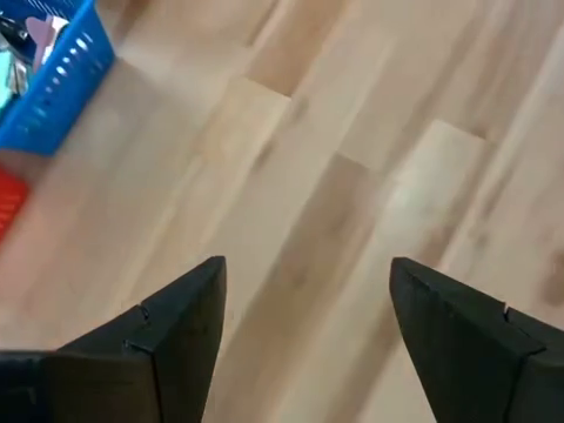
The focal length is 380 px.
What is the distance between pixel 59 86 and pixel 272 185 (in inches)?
5.77

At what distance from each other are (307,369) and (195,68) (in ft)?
0.704

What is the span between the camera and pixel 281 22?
0.889 ft

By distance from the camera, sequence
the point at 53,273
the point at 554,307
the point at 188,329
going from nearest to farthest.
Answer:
the point at 188,329
the point at 554,307
the point at 53,273

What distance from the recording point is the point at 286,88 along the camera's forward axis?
0.261 m

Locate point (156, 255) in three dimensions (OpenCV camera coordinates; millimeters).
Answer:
(-82, 29, 246)

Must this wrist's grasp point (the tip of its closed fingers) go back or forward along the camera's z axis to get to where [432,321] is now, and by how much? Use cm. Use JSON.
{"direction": "back", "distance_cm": 2.7}

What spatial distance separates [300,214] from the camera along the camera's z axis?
0.800 feet

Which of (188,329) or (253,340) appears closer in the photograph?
(188,329)

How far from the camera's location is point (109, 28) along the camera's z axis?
281 mm

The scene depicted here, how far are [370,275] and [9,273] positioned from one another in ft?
0.784

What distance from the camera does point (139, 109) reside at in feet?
0.876

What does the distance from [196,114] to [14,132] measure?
0.109 m

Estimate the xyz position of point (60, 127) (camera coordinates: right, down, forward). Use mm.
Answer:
(-152, -58, 256)

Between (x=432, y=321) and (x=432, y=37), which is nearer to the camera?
(x=432, y=321)

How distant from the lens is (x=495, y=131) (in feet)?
0.802

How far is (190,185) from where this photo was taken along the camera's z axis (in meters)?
0.253

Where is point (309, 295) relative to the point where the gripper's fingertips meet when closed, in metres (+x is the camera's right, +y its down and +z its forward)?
(0.009, 0.032, 0.124)

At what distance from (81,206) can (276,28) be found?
0.604ft

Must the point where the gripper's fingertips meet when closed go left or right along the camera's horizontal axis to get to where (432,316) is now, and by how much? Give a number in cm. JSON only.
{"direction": "right", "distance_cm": 2.5}

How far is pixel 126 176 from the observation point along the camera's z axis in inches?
10.16

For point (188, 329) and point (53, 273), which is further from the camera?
point (53, 273)

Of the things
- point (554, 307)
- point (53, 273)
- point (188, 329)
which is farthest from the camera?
point (53, 273)

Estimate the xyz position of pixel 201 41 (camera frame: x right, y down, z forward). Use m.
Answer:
(-0.058, -0.122, 0.273)

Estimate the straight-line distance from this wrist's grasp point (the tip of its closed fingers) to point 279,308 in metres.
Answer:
0.131

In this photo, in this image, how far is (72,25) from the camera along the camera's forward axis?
0.216 m

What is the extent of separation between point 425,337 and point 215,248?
175 millimetres
